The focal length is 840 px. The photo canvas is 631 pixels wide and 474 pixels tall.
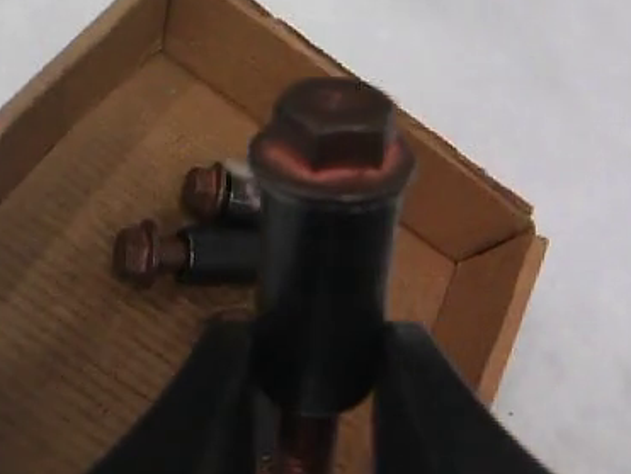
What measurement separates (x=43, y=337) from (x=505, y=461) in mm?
184

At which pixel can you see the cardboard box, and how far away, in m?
(12, 124), 0.221 m

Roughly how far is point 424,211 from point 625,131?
5.33 inches

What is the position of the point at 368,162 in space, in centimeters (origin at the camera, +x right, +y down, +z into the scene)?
(0.6, -0.9, 10.0)

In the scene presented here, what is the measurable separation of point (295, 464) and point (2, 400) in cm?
13.6

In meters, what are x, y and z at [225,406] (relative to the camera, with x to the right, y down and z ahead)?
(-0.010, 0.018, 0.094)

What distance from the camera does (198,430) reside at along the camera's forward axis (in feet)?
0.290

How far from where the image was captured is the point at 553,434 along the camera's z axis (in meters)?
0.301

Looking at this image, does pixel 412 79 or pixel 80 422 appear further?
pixel 412 79

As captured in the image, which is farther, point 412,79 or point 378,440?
point 412,79

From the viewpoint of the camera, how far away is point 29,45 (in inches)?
10.86

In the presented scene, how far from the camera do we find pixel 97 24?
0.784 ft

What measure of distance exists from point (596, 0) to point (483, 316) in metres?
0.212

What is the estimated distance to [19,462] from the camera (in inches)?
8.99

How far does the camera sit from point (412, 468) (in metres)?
0.093

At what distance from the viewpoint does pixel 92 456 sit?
0.775ft

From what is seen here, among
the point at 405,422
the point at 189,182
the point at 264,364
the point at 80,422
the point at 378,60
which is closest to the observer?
the point at 405,422

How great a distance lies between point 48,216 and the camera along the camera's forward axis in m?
0.255
